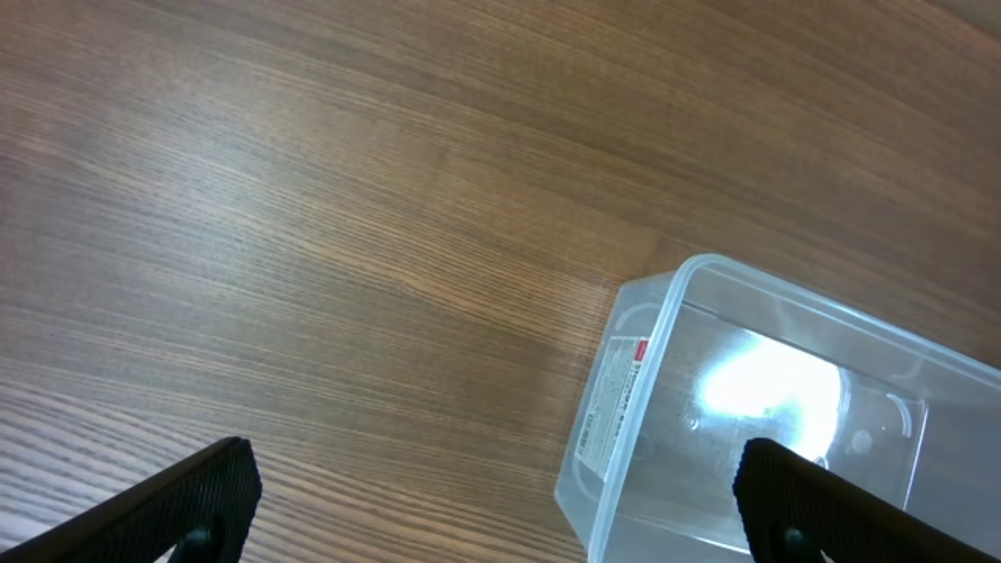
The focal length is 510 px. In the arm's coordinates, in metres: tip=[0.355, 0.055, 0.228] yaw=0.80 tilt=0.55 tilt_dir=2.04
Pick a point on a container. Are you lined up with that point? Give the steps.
Container: pixel (739, 360)
Where the gripper would land: (427, 355)
Gap right in the image: about 0.233 m
Gap up in the image: about -0.006 m
Image right, in the arm's axes = (cos(yaw), sin(yaw)) = (cos(0.80), sin(0.80)) = (0.697, 0.717)
Image up, in the arm's axes = (-sin(yaw), cos(yaw)) = (-0.717, 0.697)
Move = gap right * image right + gap up * image up = 0.233 * (0.697, 0.717) + (-0.006) * (-0.717, 0.697) = (0.167, 0.163) m
Target = tip + move = (0.355, 0.055) + (0.167, 0.163) = (0.522, 0.218) m
Length of the move = sqrt(0.167^2 + 0.163^2) = 0.233 m
Lined up (within 0.02 m)? 0.233 >= 0.02, so no
